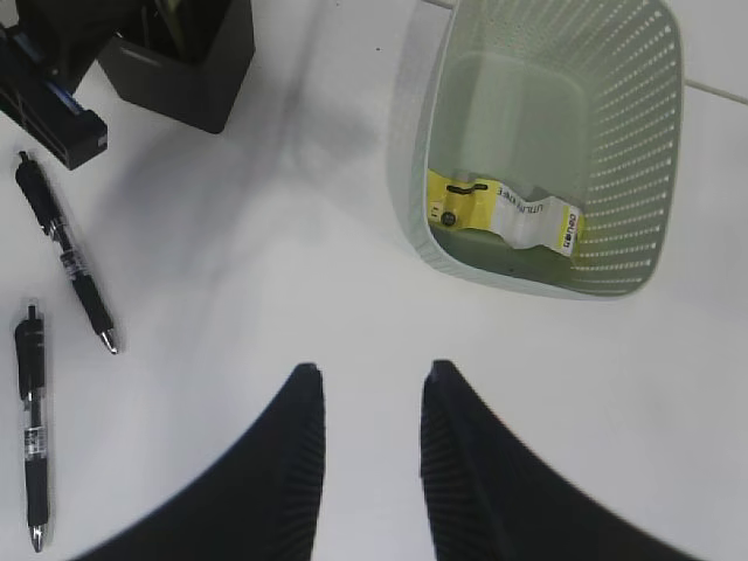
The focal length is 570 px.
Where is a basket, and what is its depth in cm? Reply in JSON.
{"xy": [556, 94], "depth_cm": 45.4}
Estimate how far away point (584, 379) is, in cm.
41.8
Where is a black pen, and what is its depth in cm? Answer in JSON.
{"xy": [29, 175], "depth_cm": 37.6}
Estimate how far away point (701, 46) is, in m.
0.48
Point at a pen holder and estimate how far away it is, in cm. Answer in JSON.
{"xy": [195, 94], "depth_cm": 34.6}
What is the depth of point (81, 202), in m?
0.39
